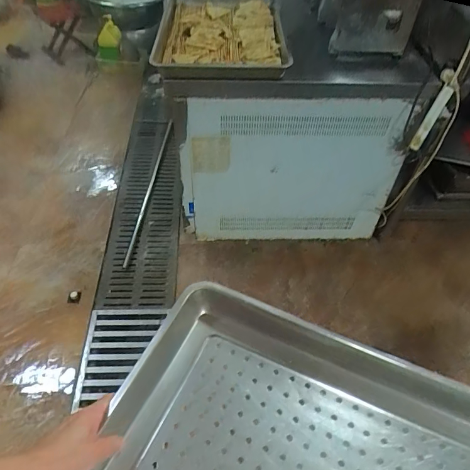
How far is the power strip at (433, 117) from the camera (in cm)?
118.4
